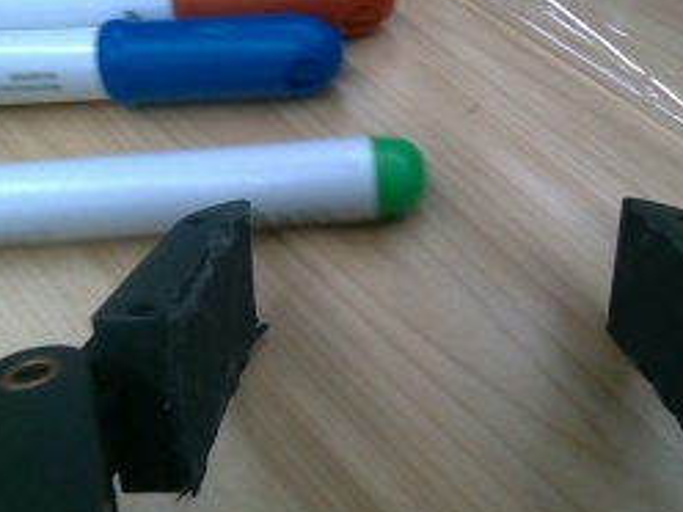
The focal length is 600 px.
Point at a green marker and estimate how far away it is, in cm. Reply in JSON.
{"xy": [119, 199], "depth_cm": 10.7}
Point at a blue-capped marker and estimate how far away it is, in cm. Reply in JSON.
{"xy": [216, 59], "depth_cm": 12.1}
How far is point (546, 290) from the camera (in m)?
0.109
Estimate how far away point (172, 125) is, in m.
0.126
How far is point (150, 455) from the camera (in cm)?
6.3
